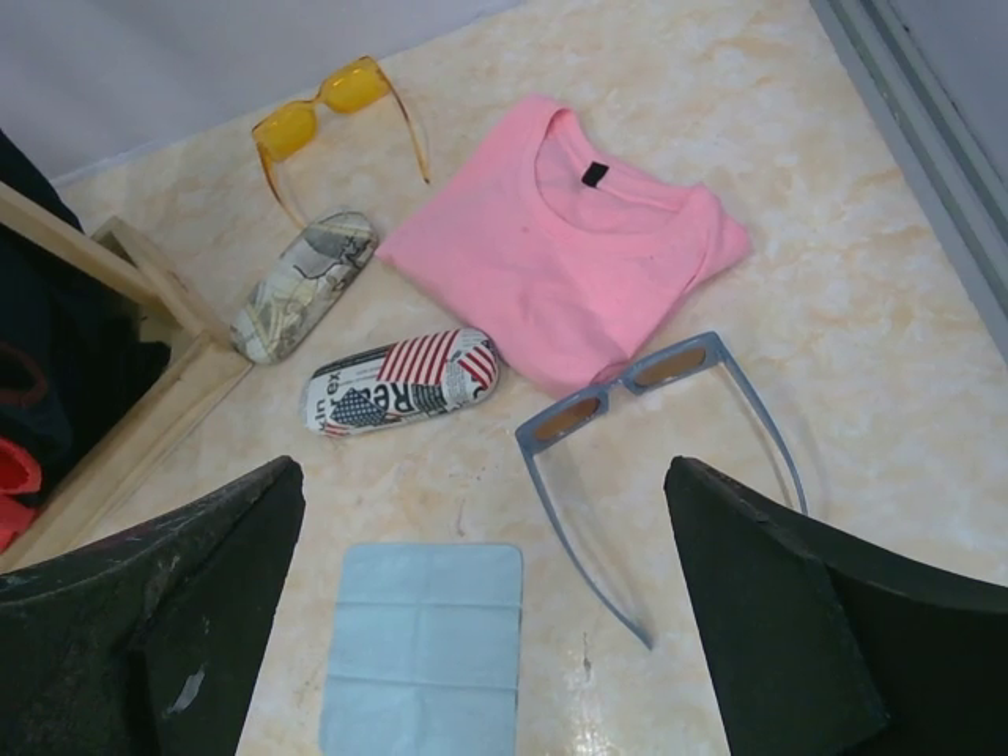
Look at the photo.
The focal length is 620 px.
**Is the flag-printed case seen at <402, 383> nearer to the camera than the pale patterned case seen at <303, 287>, or the other way round? Reply in plain English.**
The flag-printed case is closer to the camera.

**Find the true width of the flag-printed case seen at <402, 383>. Give it in centimeters. Reply in plain English.**
It's about 6.1 centimetres across.

**Find the distance between the pale patterned case seen at <303, 287> and the folded pink shirt seen at <567, 237>. Give it in centimeters. Reply in plain English.**
~22.6 centimetres

**how long is the flag-printed case seen at <402, 383>
Give it in centimeters. Reply in plain English.**
I'd put the flag-printed case seen at <402, 383> at 15.5 centimetres.

